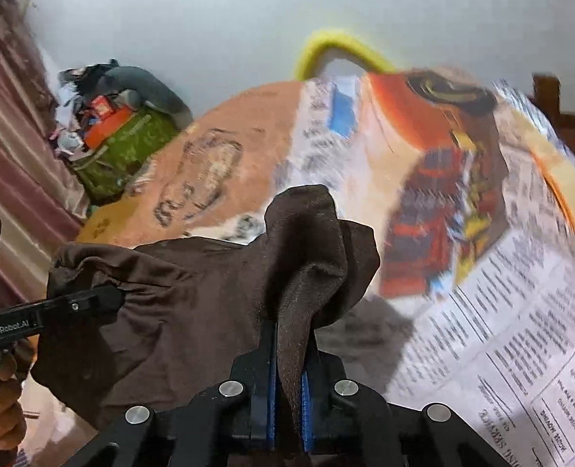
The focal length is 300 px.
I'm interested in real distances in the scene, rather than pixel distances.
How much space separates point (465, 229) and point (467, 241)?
0.01 metres

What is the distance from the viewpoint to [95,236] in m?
0.75

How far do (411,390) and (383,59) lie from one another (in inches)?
50.88

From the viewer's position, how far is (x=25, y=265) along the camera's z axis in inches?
45.94

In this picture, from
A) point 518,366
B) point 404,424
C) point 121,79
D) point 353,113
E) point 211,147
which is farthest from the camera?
point 121,79

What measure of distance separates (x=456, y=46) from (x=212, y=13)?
1056 mm

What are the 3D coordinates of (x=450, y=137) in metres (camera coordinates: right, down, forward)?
(0.216, -0.131, 0.342)

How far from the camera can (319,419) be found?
67 mm

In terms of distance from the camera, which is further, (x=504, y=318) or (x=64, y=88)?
(x=64, y=88)

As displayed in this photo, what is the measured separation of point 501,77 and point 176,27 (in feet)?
4.93

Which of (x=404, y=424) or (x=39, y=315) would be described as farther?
(x=39, y=315)

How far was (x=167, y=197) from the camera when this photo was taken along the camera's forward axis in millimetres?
588

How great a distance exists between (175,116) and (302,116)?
53.45 inches

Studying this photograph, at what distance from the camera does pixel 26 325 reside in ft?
0.43

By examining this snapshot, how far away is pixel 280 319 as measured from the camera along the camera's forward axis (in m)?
0.11

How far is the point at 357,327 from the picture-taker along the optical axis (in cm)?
17.5

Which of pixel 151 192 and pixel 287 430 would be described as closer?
pixel 287 430

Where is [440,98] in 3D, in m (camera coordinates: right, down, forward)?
(0.236, -0.215, 0.388)

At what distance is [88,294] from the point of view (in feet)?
0.59

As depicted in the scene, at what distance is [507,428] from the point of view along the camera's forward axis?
0.10 m

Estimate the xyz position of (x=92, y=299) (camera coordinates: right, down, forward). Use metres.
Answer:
(-0.143, 0.046, 0.182)

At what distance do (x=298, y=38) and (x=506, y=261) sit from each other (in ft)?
4.22

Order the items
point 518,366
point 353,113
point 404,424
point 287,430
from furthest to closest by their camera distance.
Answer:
point 353,113 → point 518,366 → point 287,430 → point 404,424
